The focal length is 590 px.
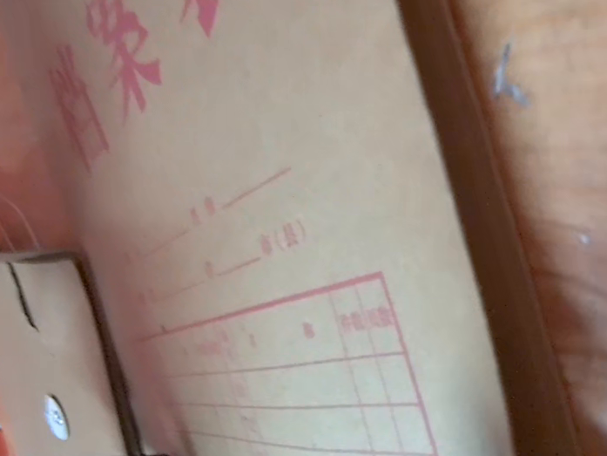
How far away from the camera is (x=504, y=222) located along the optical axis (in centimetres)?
8.5

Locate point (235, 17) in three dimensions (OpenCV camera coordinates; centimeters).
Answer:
(-1.2, -4.1, 13.2)

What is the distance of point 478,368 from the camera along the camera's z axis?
0.317 feet

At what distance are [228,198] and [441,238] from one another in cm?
7.1

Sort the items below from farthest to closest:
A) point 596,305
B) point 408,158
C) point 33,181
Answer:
1. point 33,181
2. point 408,158
3. point 596,305

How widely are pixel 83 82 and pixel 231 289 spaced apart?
0.100 metres

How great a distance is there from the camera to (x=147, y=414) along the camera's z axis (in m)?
0.267

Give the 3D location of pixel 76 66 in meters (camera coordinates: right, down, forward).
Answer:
(-0.072, -0.051, 0.230)

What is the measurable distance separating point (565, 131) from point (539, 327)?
0.093 feet

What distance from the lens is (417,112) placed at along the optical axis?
94mm

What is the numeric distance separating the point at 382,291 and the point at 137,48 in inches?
4.11

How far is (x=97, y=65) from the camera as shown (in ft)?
0.697

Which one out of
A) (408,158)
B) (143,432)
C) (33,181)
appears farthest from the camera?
(33,181)

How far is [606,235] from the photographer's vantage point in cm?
7.1

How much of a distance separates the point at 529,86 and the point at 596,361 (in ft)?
0.124

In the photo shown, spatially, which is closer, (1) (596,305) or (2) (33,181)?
(1) (596,305)

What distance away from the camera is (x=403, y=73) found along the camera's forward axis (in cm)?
9.4

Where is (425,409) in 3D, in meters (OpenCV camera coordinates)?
(0.024, 0.033, 0.112)

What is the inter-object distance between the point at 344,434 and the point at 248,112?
0.232 ft

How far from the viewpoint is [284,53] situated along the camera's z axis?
0.393ft

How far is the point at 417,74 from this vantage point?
9.2 cm

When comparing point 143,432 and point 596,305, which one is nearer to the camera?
point 596,305
